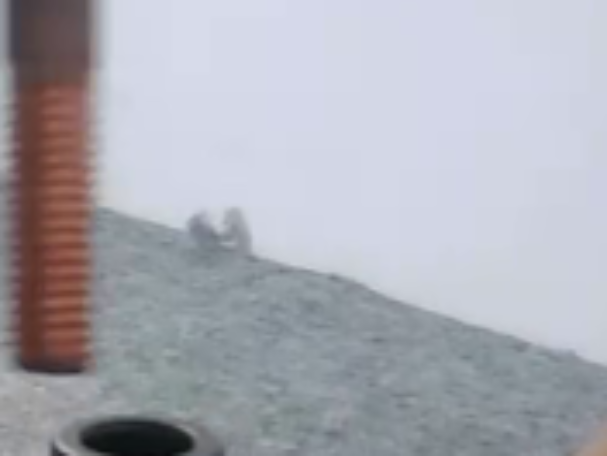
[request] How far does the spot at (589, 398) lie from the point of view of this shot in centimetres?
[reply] Depth: 39 cm.
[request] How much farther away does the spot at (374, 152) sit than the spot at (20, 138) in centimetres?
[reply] That's about 36 cm.
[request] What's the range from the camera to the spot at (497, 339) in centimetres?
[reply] 44 cm, roughly.
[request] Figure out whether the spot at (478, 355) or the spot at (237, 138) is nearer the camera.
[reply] The spot at (478, 355) is nearer the lens.
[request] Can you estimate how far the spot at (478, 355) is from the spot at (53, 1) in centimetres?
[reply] Roughly 33 cm in a straight line.
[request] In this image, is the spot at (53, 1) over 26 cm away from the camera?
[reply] No.
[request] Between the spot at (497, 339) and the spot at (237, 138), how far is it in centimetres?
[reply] 15 cm or so.
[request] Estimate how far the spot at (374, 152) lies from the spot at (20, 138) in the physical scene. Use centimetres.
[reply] Around 37 cm, point to point.
